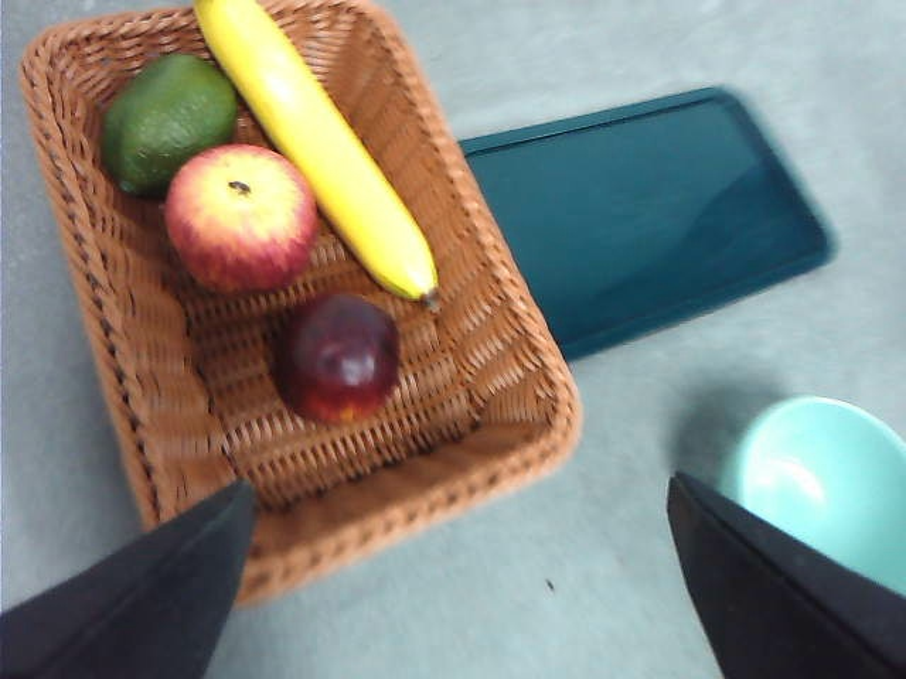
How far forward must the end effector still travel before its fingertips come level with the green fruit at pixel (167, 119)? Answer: 8.9 in
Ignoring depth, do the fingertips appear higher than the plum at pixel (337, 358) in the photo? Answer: no
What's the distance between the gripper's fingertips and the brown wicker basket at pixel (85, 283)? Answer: 9.2 in
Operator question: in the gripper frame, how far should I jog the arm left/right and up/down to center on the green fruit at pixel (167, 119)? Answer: left by 5.7 in, then up by 2.4 in
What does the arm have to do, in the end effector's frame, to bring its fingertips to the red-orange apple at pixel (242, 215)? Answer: left by 4.0 in, then up by 0.9 in, then forward by 7.3 in
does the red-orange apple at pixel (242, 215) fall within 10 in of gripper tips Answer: yes
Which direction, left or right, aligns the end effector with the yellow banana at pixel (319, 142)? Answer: left
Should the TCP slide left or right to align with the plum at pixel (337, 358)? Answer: left
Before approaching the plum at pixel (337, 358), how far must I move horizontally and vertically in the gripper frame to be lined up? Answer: left by 2.2 in, then down by 1.4 in
